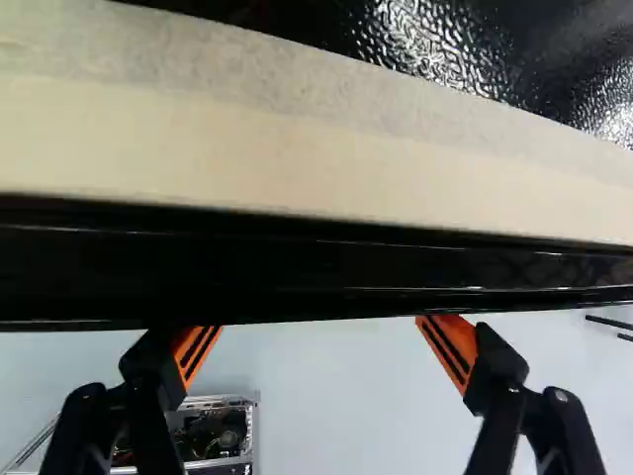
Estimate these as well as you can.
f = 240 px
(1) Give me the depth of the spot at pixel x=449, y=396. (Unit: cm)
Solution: 108.8 centimetres
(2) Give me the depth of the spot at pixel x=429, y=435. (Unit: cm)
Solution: 106.2 centimetres
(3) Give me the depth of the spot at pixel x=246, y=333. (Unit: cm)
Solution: 84.3 centimetres
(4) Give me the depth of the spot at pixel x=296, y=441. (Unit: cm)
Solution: 89.8 centimetres
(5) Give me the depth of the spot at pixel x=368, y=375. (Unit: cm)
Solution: 97.2 centimetres
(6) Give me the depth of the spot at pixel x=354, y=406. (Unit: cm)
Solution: 95.8 centimetres
